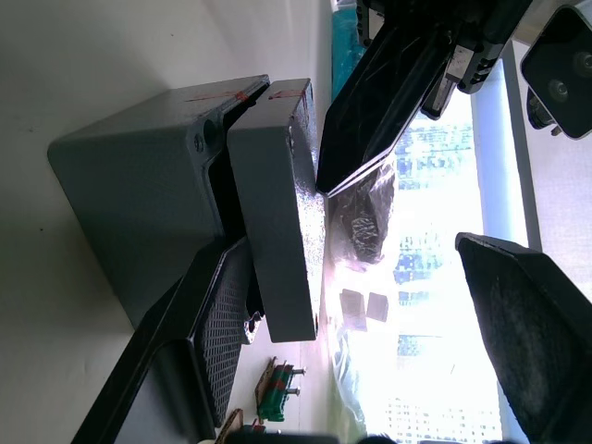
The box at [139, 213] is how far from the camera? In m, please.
0.095
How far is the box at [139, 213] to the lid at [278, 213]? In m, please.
0.037
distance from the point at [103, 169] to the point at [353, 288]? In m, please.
0.426
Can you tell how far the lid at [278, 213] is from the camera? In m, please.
0.093
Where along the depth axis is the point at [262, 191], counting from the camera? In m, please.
0.090
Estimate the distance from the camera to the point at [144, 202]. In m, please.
0.093
